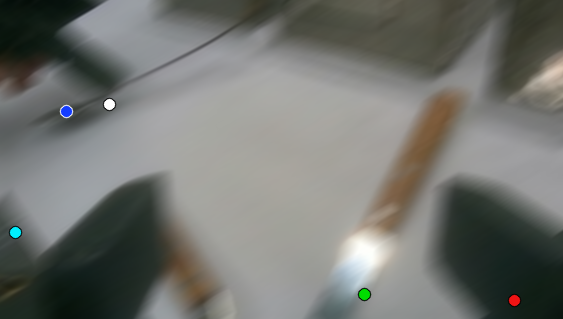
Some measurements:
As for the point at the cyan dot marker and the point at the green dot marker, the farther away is the point at the cyan dot marker.
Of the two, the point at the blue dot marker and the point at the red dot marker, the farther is the point at the blue dot marker.
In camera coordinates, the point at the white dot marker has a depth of 32.5 centimetres.
